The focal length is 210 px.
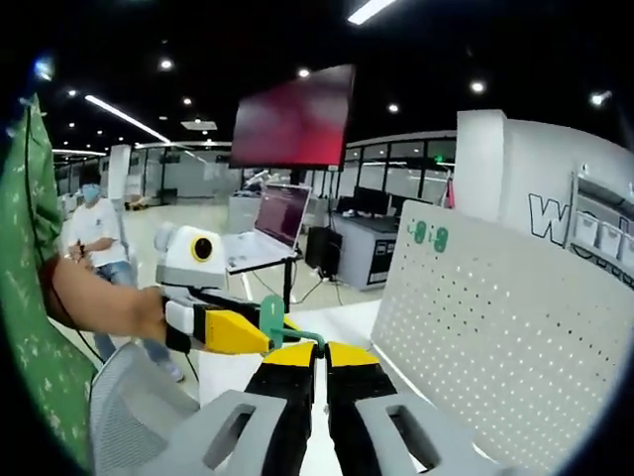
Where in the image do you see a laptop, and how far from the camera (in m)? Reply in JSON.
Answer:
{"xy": [279, 216], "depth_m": 0.822}

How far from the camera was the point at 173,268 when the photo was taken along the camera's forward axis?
0.544 feet

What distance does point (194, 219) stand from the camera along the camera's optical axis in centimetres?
437.8

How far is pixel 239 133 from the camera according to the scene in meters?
0.787

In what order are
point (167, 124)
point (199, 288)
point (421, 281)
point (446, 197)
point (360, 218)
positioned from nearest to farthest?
point (199, 288), point (421, 281), point (446, 197), point (360, 218), point (167, 124)

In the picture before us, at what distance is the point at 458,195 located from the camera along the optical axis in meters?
2.162

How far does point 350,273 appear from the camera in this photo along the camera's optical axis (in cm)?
254.4

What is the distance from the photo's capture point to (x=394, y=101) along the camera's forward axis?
2946 mm

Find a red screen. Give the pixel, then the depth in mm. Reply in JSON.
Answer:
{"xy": [295, 119], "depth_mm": 592}

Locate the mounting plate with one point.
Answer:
(495, 327)

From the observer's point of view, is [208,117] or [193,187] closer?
[208,117]

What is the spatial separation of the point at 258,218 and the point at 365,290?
1.794m

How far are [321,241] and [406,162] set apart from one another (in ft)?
8.775

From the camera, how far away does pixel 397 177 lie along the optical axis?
408.1cm

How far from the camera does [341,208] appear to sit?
2920 millimetres

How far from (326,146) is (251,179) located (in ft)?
14.470

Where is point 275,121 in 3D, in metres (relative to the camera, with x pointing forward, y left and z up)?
(0.647, 0.161, 0.446)

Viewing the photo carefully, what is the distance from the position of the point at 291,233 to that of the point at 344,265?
6.388 feet

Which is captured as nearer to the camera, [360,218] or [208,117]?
[360,218]

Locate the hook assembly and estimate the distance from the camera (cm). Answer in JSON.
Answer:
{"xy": [273, 317], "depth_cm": 12.8}

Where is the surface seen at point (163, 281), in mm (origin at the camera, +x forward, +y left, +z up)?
(158, 151, -34)
